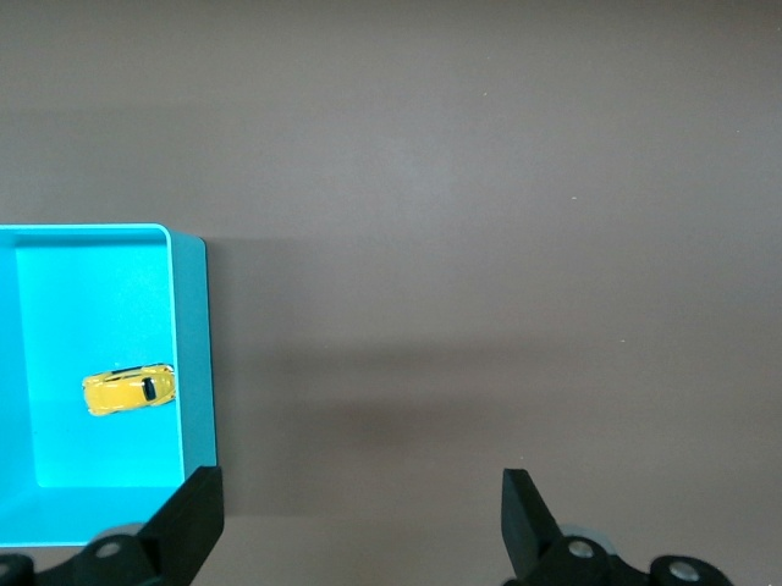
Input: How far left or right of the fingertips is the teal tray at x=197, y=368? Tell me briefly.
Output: For the teal tray at x=197, y=368: 0.197 m to the left.
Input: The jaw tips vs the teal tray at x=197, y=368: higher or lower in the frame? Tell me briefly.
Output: The jaw tips are lower in the frame.
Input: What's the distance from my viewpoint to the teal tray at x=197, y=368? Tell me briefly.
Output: Looks like 0.495 m.
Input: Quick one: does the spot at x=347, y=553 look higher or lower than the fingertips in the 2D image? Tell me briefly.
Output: The spot at x=347, y=553 is lower in the 2D image.
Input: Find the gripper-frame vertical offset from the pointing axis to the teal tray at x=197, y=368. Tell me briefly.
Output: It's 0.040 m down.
